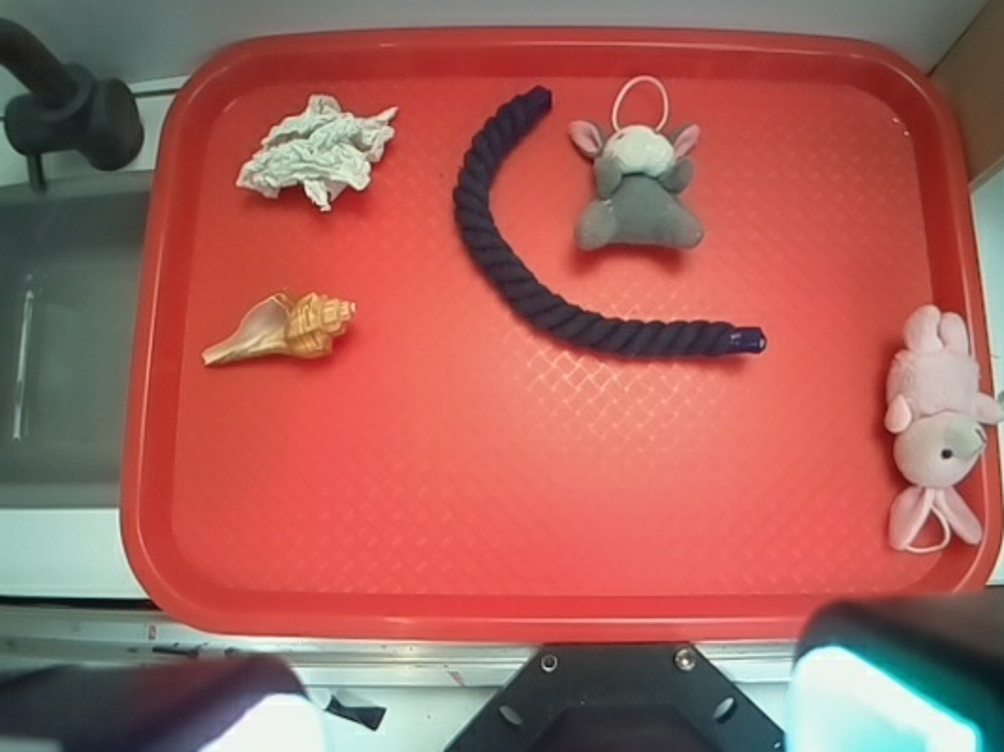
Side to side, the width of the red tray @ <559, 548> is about 409 millimetres.
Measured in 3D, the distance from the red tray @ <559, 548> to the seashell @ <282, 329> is 159 millimetres.
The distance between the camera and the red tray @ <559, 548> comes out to 290 millimetres.
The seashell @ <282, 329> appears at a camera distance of 273 millimetres.
